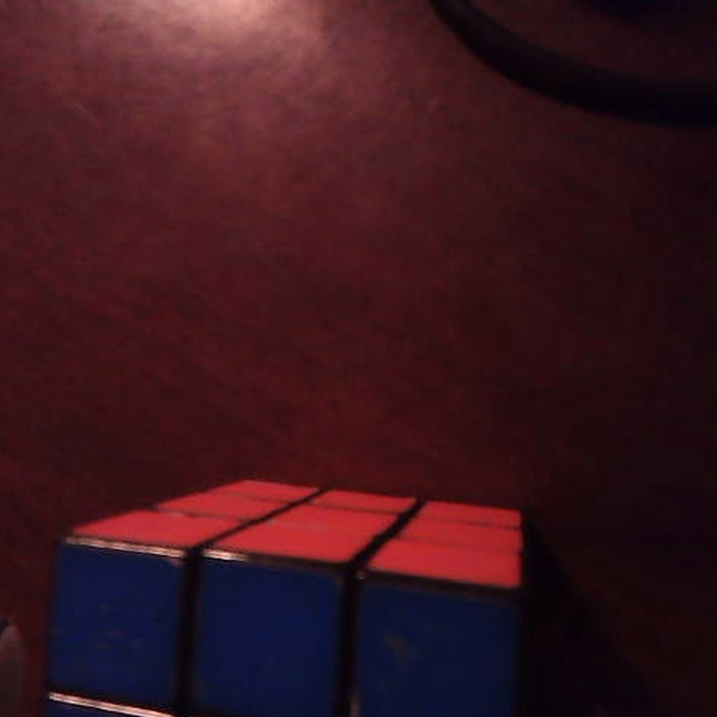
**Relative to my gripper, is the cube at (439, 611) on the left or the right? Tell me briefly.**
Aligning the TCP with the cube at (439, 611) requires a shift to the right.

